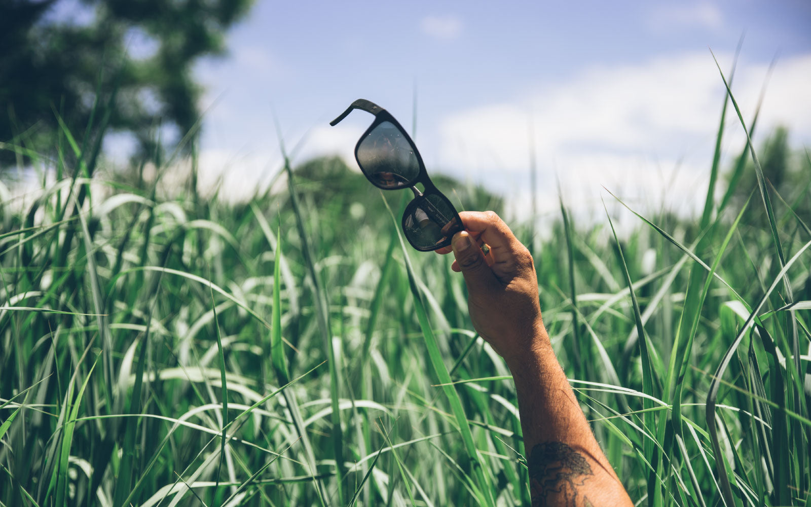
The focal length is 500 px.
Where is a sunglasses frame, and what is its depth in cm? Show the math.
Position in the image: (412, 183)
Edge pixels: (357, 101), (449, 245)
Apparent span = √((449 - 357)² + (245 - 101)²) = 171 px
Real span ≈ 13.2 cm
Depth = focal length · real span / apparent span = 500 · 13.2 / 171 = 38.6 cm
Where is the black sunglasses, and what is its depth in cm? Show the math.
Position in the image: (401, 174)
Edge pixels: (355, 101), (446, 245)
Apparent span = √((446 - 355)² + (245 - 101)²) = 170 px
Real span ≈ 13.3 cm
Depth = focal length · real span / apparent span = 500 · 13.3 / 170 = 39.1 cm
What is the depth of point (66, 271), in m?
0.496
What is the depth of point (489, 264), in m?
0.362
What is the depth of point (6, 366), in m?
0.425
